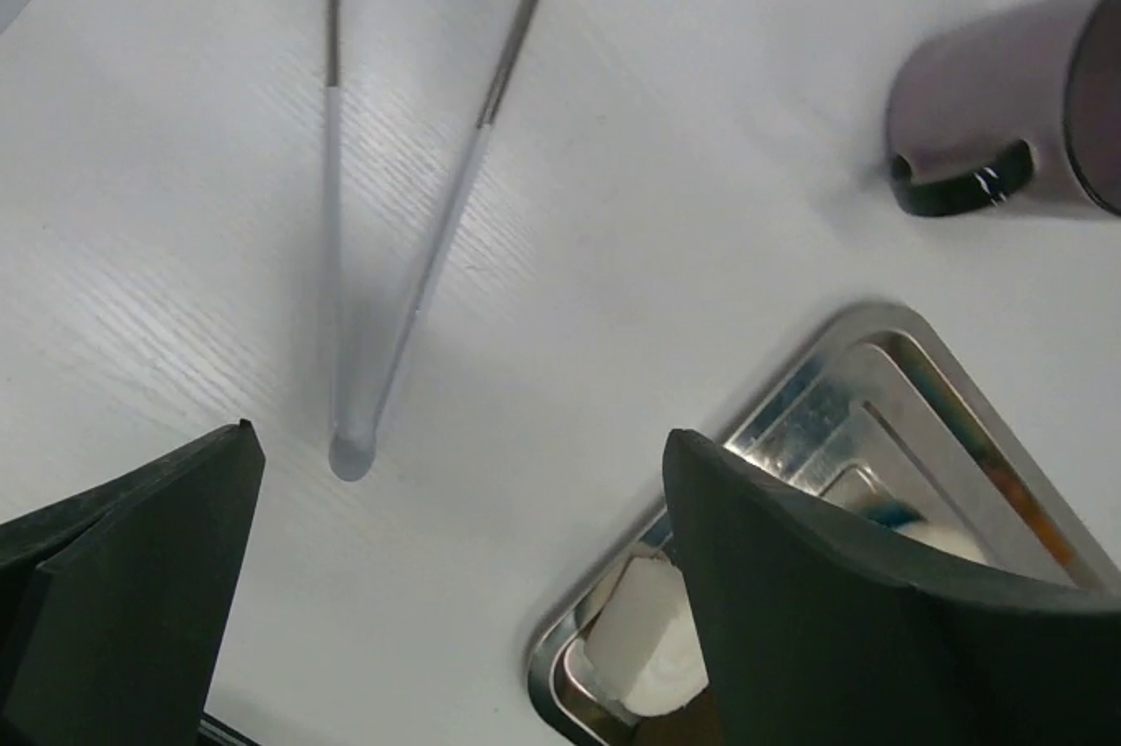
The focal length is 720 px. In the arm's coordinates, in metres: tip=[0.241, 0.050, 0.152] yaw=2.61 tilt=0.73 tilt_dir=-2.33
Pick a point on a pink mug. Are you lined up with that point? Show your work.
Pink mug: at (1031, 104)
Going straight down, the gripper lands at: (407, 335)
Gap right in the picture ~ 0.213 m
Gap up in the picture ~ 0.087 m
Picture right, in the arm's axes = (cos(yaw), sin(yaw)) = (cos(2.61), sin(2.61)) = (-0.862, 0.507)
Picture up, in the arm's axes = (-sin(yaw), cos(yaw)) = (-0.507, -0.862)
Move = gap right * picture right + gap up * picture up = 0.213 * (-0.862, 0.507) + 0.087 * (-0.507, -0.862) = (-0.228, 0.033) m
Goal = tip + move = (0.241, 0.050) + (-0.228, 0.033) = (0.013, 0.083) m
Distance to move = sqrt((-0.228)**2 + 0.033**2) = 0.230 m
Lined up (within 0.02 m)? 0.230 >= 0.02, so no
